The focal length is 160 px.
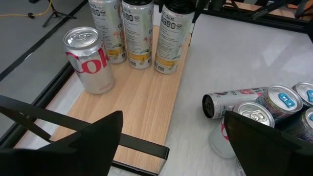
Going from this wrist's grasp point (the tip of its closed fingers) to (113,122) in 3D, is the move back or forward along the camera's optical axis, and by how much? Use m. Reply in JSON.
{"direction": "back", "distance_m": 0.021}

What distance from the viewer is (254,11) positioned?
662mm

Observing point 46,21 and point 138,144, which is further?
point 46,21

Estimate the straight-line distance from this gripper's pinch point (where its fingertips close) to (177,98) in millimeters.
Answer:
286

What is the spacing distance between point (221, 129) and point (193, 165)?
88mm

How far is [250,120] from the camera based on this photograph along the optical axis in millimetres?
88

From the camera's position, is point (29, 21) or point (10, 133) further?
point (29, 21)

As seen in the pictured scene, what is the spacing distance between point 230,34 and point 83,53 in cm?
52.3

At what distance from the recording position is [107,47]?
34.6cm

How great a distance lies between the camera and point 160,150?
13.8 cm

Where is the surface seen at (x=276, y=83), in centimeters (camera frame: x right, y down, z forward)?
(33.4, -1.8, 44.3)

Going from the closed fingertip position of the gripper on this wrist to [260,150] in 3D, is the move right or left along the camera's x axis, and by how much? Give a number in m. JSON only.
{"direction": "right", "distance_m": 0.038}

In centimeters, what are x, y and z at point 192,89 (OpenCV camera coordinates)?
(9.1, 0.0, 41.2)

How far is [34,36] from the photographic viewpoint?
179.8cm

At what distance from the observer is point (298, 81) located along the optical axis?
454mm

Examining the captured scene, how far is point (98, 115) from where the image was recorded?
0.996 feet

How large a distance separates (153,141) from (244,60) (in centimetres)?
39.7

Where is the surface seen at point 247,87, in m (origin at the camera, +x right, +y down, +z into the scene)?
(0.244, -0.005, 0.427)

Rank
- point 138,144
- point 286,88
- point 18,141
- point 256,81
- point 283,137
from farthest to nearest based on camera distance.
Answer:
point 256,81, point 18,141, point 286,88, point 138,144, point 283,137

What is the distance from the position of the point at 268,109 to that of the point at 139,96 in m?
0.232

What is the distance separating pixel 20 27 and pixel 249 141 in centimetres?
260.1

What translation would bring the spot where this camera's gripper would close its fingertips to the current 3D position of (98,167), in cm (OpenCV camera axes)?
(-3.8, 1.7, -3.6)

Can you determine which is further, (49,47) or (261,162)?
(49,47)

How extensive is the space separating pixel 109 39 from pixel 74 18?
214.3 centimetres

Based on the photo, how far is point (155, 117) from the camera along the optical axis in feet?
0.999

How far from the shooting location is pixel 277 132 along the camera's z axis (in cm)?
7.2

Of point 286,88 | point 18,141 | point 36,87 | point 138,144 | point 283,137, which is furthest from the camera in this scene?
point 36,87
